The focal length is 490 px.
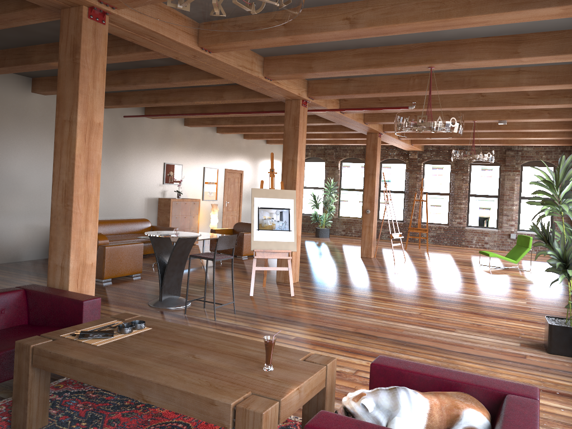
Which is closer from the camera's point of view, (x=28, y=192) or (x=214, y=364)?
(x=214, y=364)

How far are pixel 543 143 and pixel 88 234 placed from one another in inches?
484

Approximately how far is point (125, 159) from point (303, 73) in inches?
243

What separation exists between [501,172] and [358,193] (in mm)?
4743

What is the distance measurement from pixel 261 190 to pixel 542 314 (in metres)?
4.37

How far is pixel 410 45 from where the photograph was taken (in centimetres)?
594

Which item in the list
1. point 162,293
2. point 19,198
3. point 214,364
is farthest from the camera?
point 19,198

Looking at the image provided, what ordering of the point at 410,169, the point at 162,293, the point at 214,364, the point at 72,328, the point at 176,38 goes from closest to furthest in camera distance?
the point at 214,364 → the point at 72,328 → the point at 176,38 → the point at 162,293 → the point at 410,169

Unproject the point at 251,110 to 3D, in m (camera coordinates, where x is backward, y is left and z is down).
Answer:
(-10.39, 0.73, -1.71)

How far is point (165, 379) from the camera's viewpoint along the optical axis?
254 centimetres

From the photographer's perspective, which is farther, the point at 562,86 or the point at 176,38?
the point at 562,86

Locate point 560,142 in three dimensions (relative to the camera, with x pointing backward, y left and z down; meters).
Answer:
(-12.91, -7.16, -1.29)

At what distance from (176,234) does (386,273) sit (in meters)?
5.04

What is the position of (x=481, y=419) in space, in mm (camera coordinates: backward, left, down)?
(-2286, -905, 1051)

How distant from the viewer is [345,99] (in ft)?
31.0

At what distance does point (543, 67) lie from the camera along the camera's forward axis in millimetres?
6592

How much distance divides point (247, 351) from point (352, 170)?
49.2 feet

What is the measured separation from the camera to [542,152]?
48.5ft

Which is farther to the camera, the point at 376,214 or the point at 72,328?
the point at 376,214

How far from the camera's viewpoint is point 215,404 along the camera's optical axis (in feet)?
7.65

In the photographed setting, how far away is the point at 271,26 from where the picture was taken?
232 centimetres

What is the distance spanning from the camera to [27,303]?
166 inches

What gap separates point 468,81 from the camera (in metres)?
7.03
